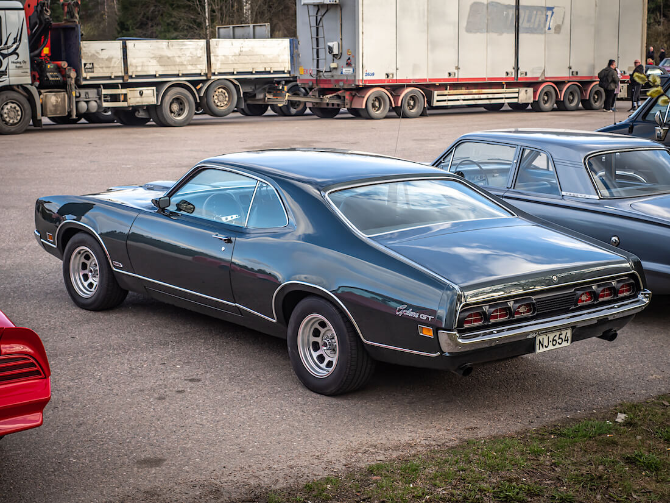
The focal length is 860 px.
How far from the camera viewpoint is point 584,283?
190 inches

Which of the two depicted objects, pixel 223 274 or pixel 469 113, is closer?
pixel 223 274

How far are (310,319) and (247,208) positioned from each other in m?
1.01

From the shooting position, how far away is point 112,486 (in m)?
3.89

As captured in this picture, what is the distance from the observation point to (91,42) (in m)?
23.4

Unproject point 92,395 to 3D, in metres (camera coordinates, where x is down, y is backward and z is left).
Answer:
(0.84, -4.98, 1.41)

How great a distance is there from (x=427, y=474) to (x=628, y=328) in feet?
10.3

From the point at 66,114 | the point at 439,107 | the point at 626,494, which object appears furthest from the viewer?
the point at 439,107

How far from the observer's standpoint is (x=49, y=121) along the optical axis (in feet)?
97.6

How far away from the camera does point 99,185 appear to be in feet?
45.2

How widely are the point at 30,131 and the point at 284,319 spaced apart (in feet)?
68.4

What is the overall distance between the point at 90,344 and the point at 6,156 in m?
13.0

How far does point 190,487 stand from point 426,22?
25436 mm

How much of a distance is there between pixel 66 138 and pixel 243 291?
18.3 m

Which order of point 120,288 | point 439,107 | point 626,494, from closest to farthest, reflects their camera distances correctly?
point 626,494 < point 120,288 < point 439,107

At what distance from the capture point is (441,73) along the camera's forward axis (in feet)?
93.4

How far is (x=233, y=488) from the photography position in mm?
3863

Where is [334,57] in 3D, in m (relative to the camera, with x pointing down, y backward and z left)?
(-6.08, -26.94, 0.03)

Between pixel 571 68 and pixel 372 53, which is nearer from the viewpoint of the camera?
pixel 372 53

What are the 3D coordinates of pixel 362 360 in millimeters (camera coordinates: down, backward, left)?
(608, -4781, -155)

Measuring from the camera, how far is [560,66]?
31250 mm

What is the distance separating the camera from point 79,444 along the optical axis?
4.34m
